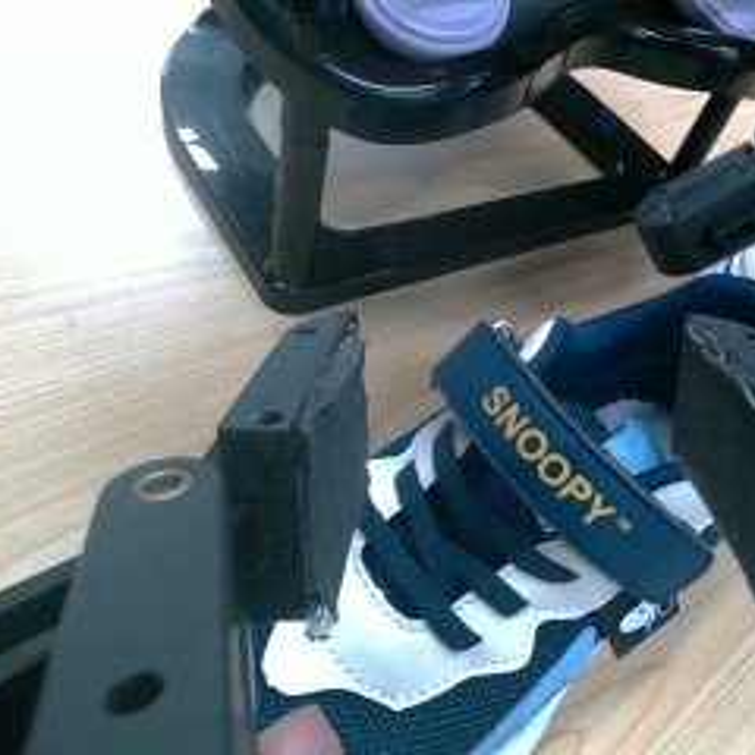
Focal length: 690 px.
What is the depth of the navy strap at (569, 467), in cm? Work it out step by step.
Actual size ~ 2.1 cm
Edge pixels: (531, 506), (593, 444)
Apparent size = sqrt((593 - 531)**2 + (506 - 444)**2) = 88 px
Distance from the camera = focal length * actual size / apparent size = 690 * 2.1 / 88 = 16.5 cm
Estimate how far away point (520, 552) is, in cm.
16.7
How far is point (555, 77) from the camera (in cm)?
25.8
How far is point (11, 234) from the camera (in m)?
0.264
